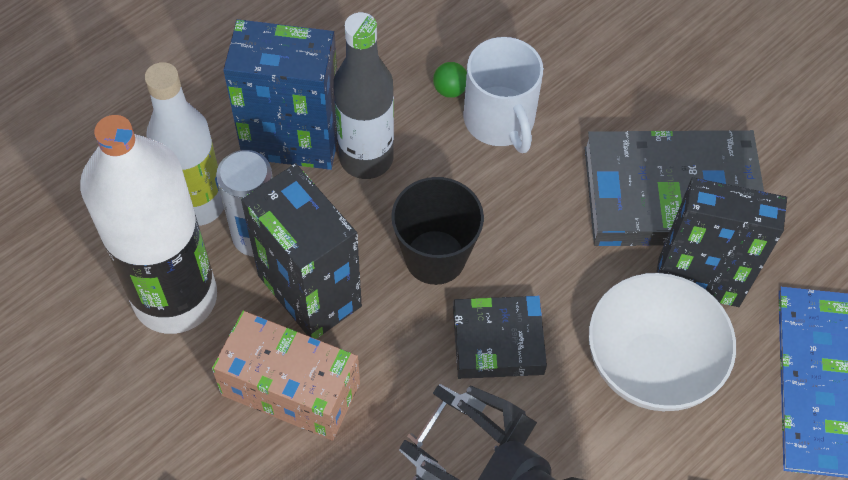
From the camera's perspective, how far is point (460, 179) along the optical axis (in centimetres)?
135.0

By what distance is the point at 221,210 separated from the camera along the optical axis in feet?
4.339

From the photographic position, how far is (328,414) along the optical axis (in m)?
1.144

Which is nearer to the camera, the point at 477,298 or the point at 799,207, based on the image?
the point at 477,298

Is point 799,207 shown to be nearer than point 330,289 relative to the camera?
No

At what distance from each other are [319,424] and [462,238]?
10.01 inches

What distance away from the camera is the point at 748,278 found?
1.227 meters

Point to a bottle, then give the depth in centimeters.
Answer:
(364, 102), 122.2 centimeters

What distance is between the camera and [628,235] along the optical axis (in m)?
1.295

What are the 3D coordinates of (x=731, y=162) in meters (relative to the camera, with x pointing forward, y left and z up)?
(1.330, -0.330, 0.083)

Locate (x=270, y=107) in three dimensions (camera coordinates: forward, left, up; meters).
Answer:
(1.259, 0.156, 0.135)

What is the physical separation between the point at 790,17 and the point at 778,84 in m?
0.100

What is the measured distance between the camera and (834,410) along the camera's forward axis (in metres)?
1.222

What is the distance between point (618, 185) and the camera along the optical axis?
131.4 cm

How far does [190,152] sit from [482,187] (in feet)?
1.072

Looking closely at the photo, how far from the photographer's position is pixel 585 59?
4.688 feet

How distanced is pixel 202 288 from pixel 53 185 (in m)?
0.242

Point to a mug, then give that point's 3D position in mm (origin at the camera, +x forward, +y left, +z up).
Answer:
(503, 78), at (1390, -89, 181)
